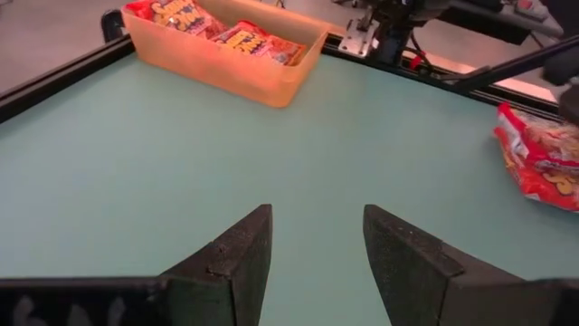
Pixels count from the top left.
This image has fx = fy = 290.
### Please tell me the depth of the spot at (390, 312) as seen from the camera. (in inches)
3.3 inches

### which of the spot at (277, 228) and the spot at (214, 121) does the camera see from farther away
the spot at (214, 121)

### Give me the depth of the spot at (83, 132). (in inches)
12.1 inches

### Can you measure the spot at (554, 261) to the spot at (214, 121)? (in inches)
15.4 inches

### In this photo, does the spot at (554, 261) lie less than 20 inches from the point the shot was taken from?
yes

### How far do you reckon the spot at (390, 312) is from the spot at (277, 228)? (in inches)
7.4 inches

